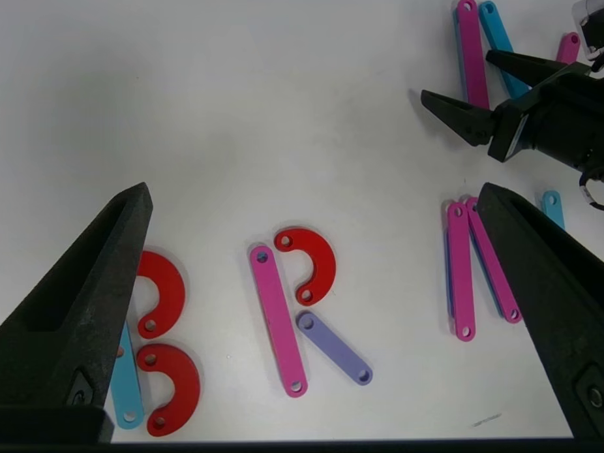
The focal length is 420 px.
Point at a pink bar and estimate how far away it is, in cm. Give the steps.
Location: (261, 258)
Edge pixels: (259, 246), (298, 396)
Size in the image = √((298 − 259)² + (396 − 246)²) = 155 px
True size ≈ 13.2 cm
Distance from the camera = focal length × true size / size in the image = 420 × 13.2 / 155 = 35.8 cm
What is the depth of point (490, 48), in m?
0.429
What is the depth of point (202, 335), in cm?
35.0
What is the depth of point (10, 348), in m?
0.072
